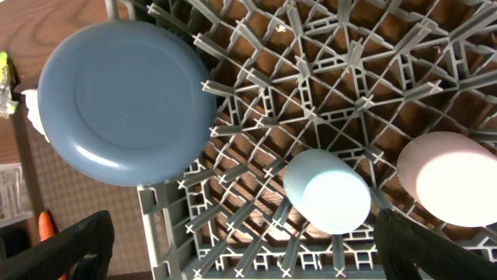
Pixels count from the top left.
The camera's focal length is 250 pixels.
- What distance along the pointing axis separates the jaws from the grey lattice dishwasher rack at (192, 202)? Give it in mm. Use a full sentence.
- Moving straight along its axis, the tool tip reaches the level of the grey lattice dishwasher rack at (192, 202) after 236 millimeters.
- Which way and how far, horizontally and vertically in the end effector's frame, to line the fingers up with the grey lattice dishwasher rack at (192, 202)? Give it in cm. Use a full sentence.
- In the gripper frame, pointing the fingers straight at the grey lattice dishwasher rack at (192, 202) calls for a shift of 8.3 centimeters to the left and 17.6 centimeters down.
